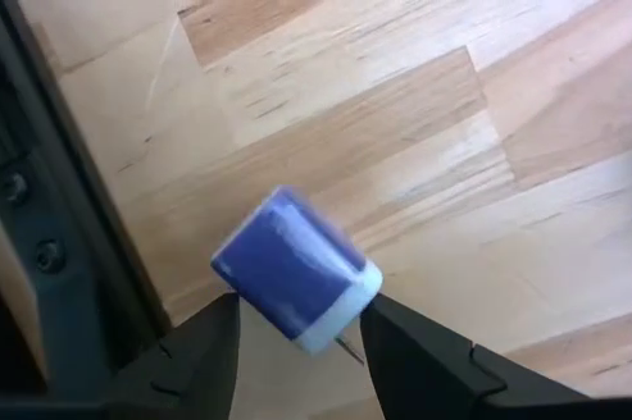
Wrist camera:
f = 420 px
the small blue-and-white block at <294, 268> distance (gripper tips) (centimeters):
2.4
